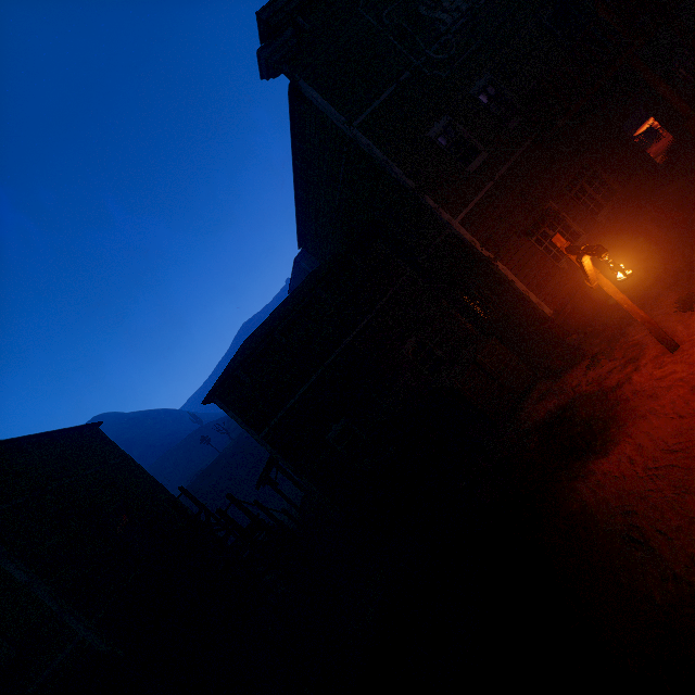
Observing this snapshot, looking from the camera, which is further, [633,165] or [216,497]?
[216,497]

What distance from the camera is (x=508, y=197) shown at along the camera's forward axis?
1026cm

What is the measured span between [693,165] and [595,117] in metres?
3.09

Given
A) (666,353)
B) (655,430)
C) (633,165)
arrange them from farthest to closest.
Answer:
(633,165) > (666,353) > (655,430)

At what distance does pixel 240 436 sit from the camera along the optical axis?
1737 inches

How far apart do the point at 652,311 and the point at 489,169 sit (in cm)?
573

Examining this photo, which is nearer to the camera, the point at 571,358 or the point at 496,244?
the point at 571,358

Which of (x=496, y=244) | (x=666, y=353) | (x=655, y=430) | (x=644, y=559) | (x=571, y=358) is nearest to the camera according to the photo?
(x=644, y=559)

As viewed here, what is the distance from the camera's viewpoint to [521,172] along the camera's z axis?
10391 mm

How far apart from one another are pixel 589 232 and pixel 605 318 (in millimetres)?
2681

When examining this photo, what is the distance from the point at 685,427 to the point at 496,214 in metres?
6.94

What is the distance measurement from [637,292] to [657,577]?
25.8ft

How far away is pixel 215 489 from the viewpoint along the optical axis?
3375 centimetres

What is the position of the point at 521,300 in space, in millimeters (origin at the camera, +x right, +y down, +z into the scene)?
(5208, -1411, 10383)

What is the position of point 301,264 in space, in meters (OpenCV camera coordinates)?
(-4.27, -7.68, 32.12)

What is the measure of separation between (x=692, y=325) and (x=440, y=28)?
10.7 metres

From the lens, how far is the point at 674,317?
7750 mm

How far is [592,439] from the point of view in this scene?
23.3 ft

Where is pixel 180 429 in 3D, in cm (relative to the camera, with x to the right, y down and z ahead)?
(-3793, 1865, 7906)

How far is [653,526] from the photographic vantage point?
5023mm

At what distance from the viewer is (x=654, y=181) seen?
35.8ft

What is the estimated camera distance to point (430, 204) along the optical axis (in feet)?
32.5

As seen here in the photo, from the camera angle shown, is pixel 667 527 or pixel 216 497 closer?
pixel 667 527
